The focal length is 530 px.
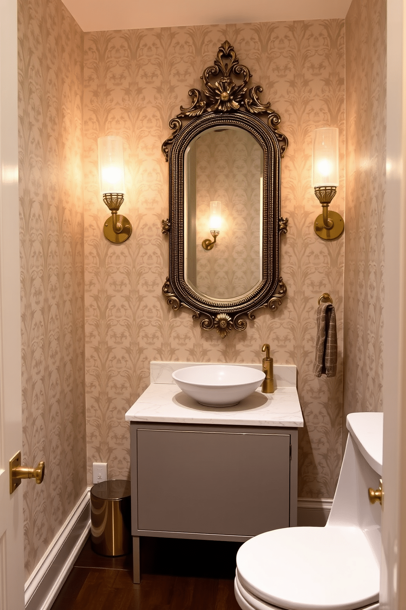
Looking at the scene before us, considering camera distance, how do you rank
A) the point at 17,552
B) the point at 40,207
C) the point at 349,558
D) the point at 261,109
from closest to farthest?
1. the point at 17,552
2. the point at 349,558
3. the point at 40,207
4. the point at 261,109

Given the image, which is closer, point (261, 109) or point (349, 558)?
point (349, 558)

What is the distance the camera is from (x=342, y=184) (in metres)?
2.54

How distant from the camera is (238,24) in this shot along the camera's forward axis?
2549 millimetres

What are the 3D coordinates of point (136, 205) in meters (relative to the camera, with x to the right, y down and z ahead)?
(-0.34, -0.51, 2.67)

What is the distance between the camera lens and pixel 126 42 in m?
2.62

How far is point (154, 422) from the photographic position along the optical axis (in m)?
2.15

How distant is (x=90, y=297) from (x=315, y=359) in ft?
3.88

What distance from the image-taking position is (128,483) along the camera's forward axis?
2.58m

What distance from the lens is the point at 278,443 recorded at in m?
2.10

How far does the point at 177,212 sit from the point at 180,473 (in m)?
1.23

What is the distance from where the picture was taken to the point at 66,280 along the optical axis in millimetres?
2406

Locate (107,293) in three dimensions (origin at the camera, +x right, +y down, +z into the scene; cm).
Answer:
(-49, -6, 271)

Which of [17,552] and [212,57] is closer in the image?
[17,552]

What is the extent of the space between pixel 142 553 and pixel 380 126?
2.08 meters

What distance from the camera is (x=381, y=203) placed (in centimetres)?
181

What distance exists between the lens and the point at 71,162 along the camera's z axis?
97.6 inches

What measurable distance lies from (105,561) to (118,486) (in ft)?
1.09

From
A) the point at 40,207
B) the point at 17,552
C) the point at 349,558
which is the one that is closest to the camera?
the point at 17,552

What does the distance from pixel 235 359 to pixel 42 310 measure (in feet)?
3.31

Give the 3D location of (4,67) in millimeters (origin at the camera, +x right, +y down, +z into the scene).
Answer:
(-365, -438, 969)

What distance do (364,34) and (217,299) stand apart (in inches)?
51.3
